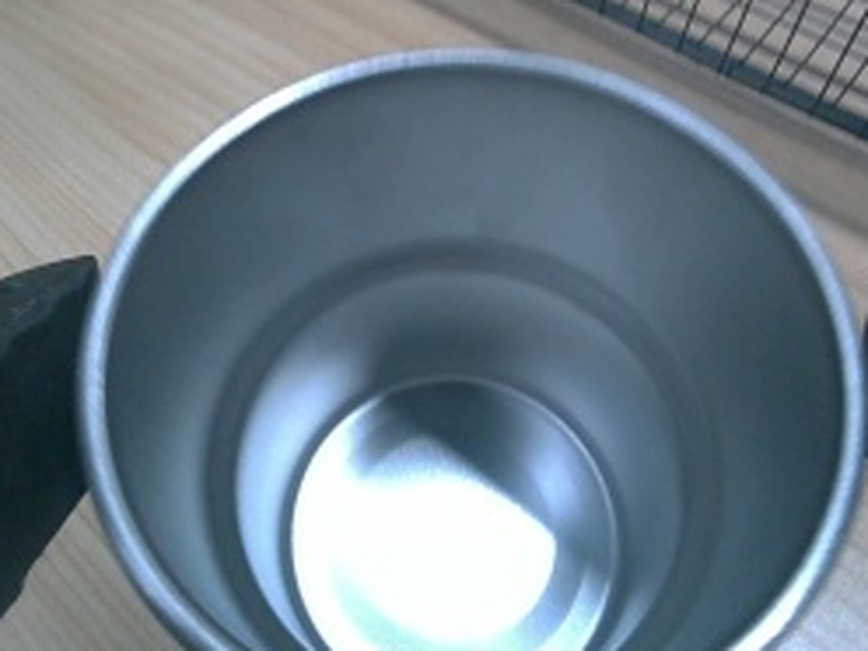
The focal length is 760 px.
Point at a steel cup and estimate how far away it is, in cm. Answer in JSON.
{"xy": [460, 344], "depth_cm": 11.2}
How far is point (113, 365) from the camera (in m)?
0.073
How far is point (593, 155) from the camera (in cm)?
9.1
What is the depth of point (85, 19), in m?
0.244
